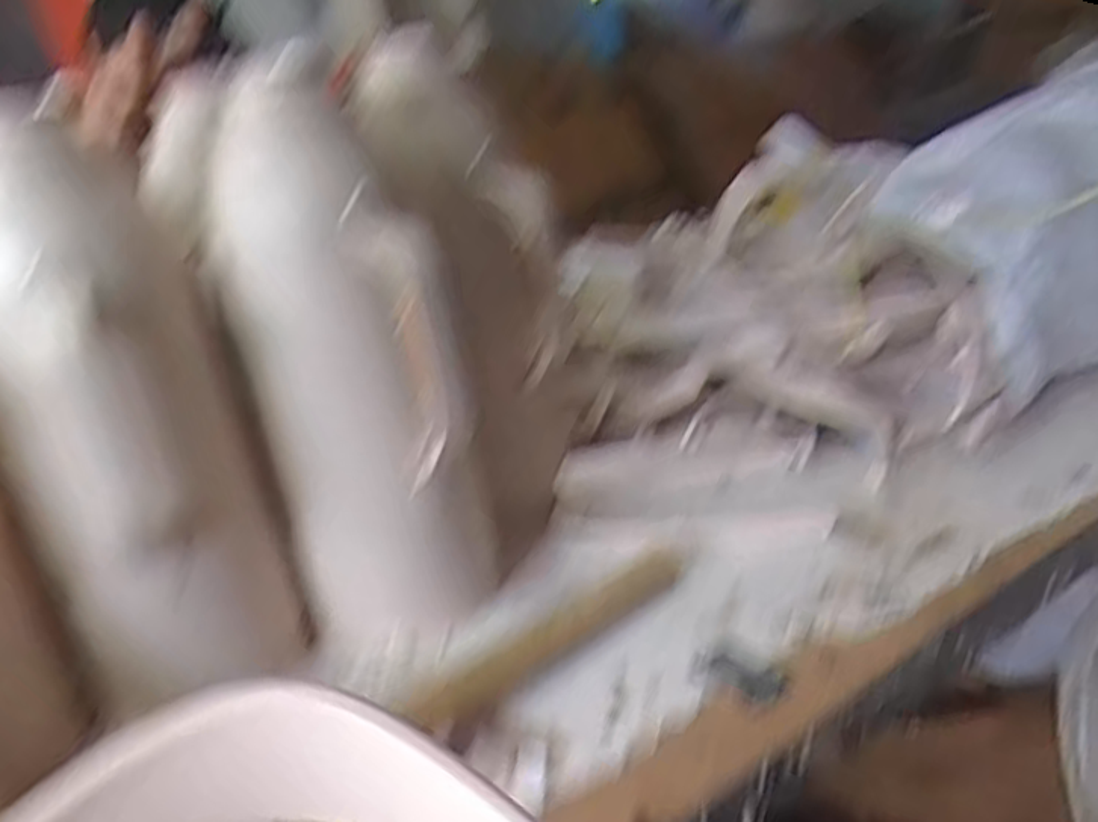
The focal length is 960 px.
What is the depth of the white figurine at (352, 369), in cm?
58.4
